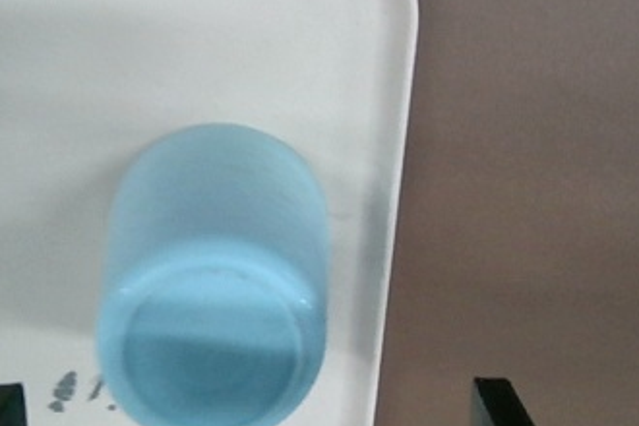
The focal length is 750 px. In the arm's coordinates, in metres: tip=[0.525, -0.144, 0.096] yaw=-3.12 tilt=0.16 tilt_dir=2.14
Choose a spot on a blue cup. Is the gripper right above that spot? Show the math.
Blue cup: pixel (212, 306)
Spot straight below the gripper: (252, 365)
Gap right in the image: about -0.009 m
Gap up in the image: about 0.014 m
Image right, in the arm's axes = (cos(yaw), sin(yaw)) = (cos(-3.12), sin(-3.12)) = (-1.000, -0.022)
Image up, in the arm's axes = (-sin(yaw), cos(yaw)) = (0.022, -1.000)
Move = gap right * image right + gap up * image up = -0.009 * (-1.000, -0.022) + 0.014 * (0.022, -1.000) = (0.009, -0.014) m
Target = tip + move = (0.525, -0.144) + (0.009, -0.014) = (0.534, -0.158) m
Distance to move = sqrt(0.009^2 + (-0.014)^2) = 0.017 m
Lined up (within 0.02 m)? 0.017 < 0.02, so yes
